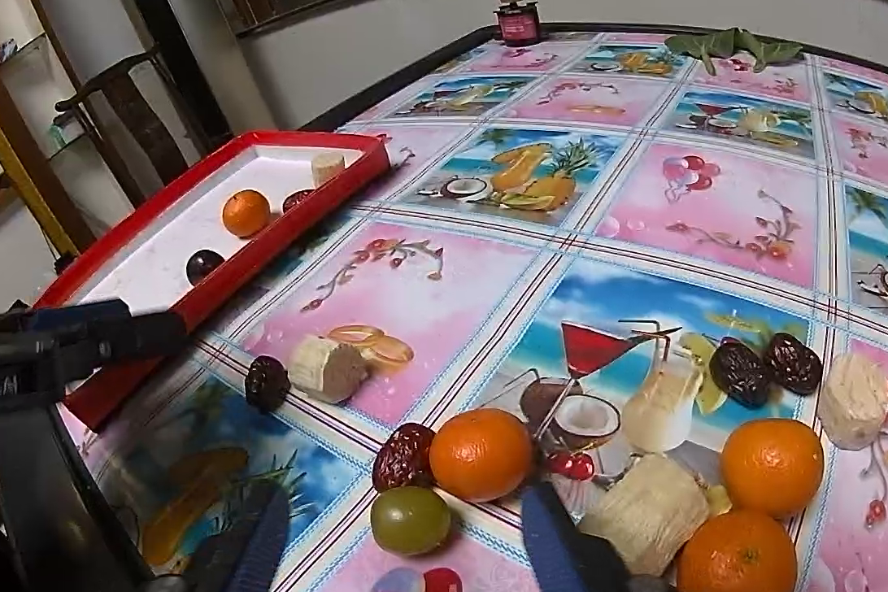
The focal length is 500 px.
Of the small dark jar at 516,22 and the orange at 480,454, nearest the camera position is the orange.
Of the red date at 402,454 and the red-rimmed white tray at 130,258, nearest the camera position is the red date.
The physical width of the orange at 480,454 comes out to 3 centimeters.
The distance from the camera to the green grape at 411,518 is 15 centimeters.
